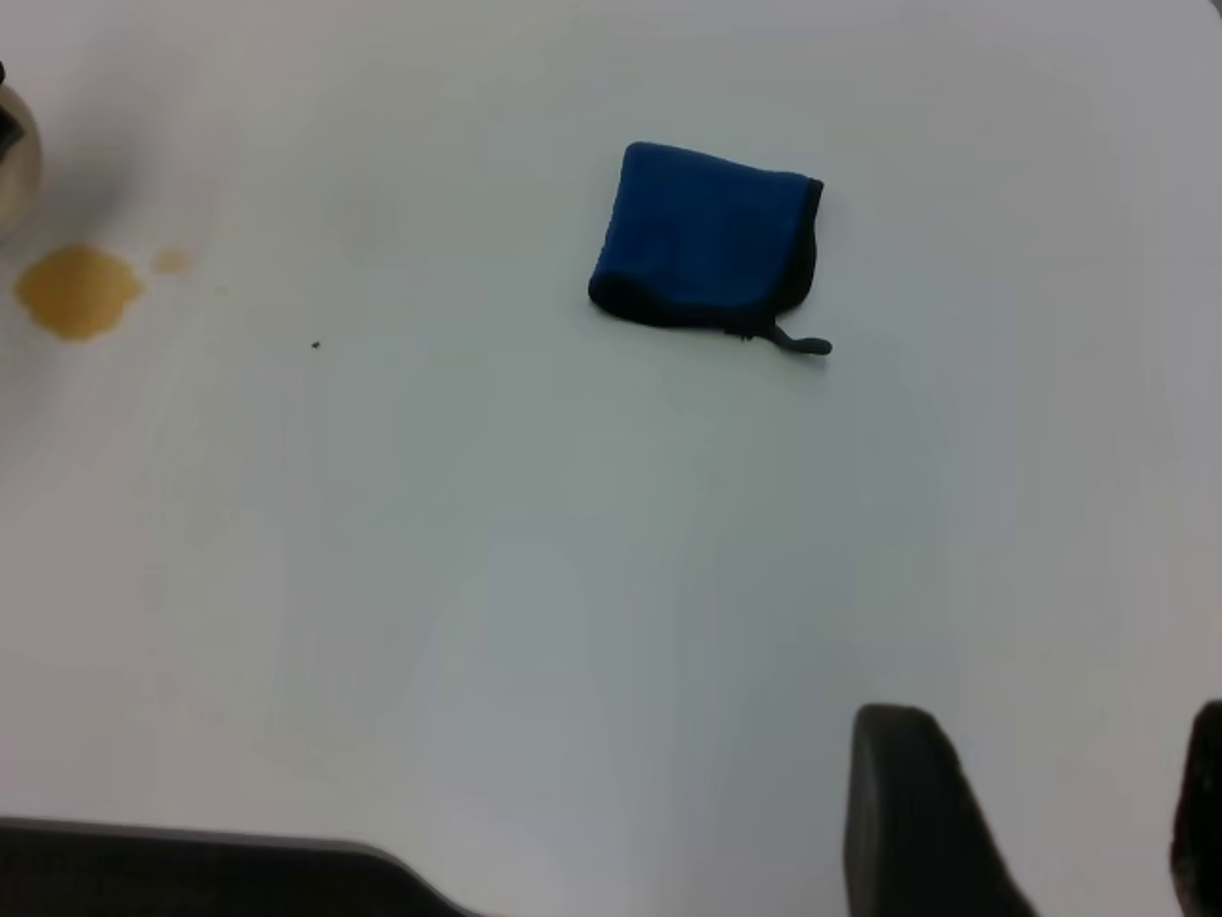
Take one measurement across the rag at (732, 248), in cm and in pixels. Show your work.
Actual size ≈ 10.9 cm
Opposite edges: (609, 226), (814, 264)
Apparent size = √((814 - 609)² + (264 - 226)²) = 208 px
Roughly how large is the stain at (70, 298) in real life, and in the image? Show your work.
Actual size ≈ 5.2 cm
Opposite edges: (47, 329), (105, 253)
Apparent size = √((105 - 47)² + (329 - 253)²) = 96 px
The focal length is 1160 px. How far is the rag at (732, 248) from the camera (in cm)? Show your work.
Distance from the camera = focal length · actual size / apparent size = 1160 · 10.9 / 208 = 60.8 cm
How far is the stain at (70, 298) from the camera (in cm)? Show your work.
Distance from the camera = focal length · actual size / apparent size = 1160 · 5.2 / 96 = 62.8 cm
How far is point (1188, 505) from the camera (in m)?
0.543
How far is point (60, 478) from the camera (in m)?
0.540
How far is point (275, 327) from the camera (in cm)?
59.0
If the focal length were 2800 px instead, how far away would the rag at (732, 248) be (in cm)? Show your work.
Distance from the camera = focal length · actual size / apparent size = 2800 · 10.9 / 208 = 146.7 cm
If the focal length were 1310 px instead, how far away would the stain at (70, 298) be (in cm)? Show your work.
Distance from the camera = focal length · actual size / apparent size = 1310 · 5.2 / 96 = 71.0 cm
